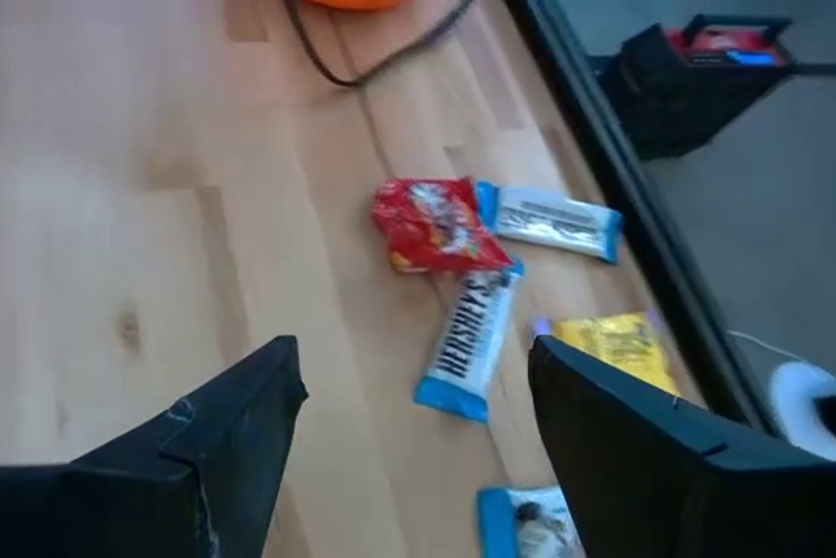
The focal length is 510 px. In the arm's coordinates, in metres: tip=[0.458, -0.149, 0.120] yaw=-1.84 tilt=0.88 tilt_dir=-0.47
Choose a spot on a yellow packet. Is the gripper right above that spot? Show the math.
Yellow packet: at (612, 344)
Spot straight below the gripper: (333, 451)
Gap right in the picture ≈ 0.142 m
Gap up in the picture ≈ 0.057 m
Picture right, in the arm's axes = (cos(yaw), sin(yaw)) = (cos(-1.84), sin(-1.84)) = (-0.266, -0.964)
Picture up, in the arm's axes = (-sin(yaw), cos(yaw)) = (0.964, -0.266)
Move = gap right * picture right + gap up * picture up = 0.142 * (-0.266, -0.964) + 0.057 * (0.964, -0.266) = (0.017, -0.152) m
Goal = tip + move = (0.458, -0.149) + (0.017, -0.152) = (0.475, -0.301) m
Length of the move = sqrt(0.017^2 + (-0.152)^2) = 0.153 m
Lined up (within 0.02 m)? 0.153 >= 0.02, so no
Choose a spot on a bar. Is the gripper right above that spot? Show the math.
Bar: at (471, 341)
Spot straight below the gripper: (333, 451)
Gap right in the picture ≈ 0.063 m
Gap up in the picture ≈ 0.051 m
Picture right, in the arm's axes = (cos(yaw), sin(yaw)) = (cos(-1.84), sin(-1.84)) = (-0.266, -0.964)
Picture up, in the arm's axes = (-sin(yaw), cos(yaw)) = (0.964, -0.266)
Move = gap right * picture right + gap up * picture up = 0.063 * (-0.266, -0.964) + 0.051 * (0.964, -0.266) = (0.032, -0.074) m
Goal = tip + move = (0.458, -0.149) + (0.032, -0.074) = (0.490, -0.223) m
Length of the move = sqrt(0.032^2 + (-0.074)^2) = 0.081 m
Lined up (within 0.02 m)? 0.081 >= 0.02, so no
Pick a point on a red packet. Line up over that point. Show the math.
Red packet: at (426, 220)
Spot straight below the gripper: (333, 451)
Gap right in the picture ≈ 0.038 m
Gap up in the picture ≈ 0.108 m
Picture right, in the arm's axes = (cos(yaw), sin(yaw)) = (cos(-1.84), sin(-1.84)) = (-0.266, -0.964)
Picture up, in the arm's axes = (-sin(yaw), cos(yaw)) = (0.964, -0.266)
Move = gap right * picture right + gap up * picture up = 0.038 * (-0.266, -0.964) + 0.108 * (0.964, -0.266) = (0.094, -0.065) m
Goal = tip + move = (0.458, -0.149) + (0.094, -0.065) = (0.552, -0.214) m
Length of the move = sqrt(0.094^2 + (-0.065)^2) = 0.114 m
Lined up before the move (within 0.02 m)? 0.114 >= 0.02, so no
